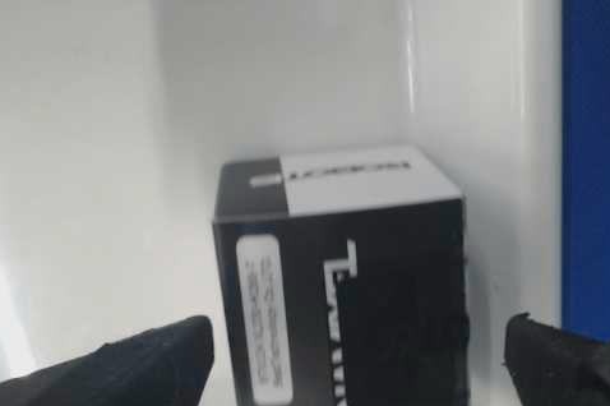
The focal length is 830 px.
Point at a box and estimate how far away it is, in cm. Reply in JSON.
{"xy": [346, 321], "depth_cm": 14.7}
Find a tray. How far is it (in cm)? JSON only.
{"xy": [78, 192], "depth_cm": 19.8}
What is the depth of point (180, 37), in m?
0.187
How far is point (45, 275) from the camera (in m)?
0.205
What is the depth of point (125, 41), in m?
0.187
